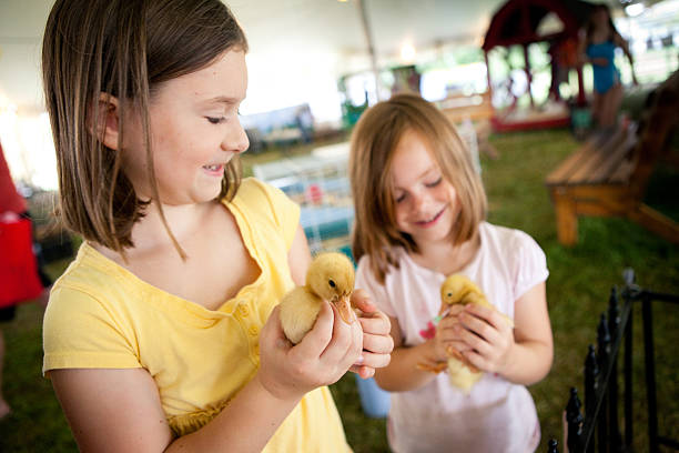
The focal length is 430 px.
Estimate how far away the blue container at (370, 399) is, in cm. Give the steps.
Edge pixels: (370, 378), (379, 418)
Physical size ≈ 19.7 cm
Apparent size = √((379 − 370)² + (418 − 378)²) = 41 px
Distance from the camera = focal length × physical size ÷ apparent size = 430 × 19.7 ÷ 41 = 206.6 cm
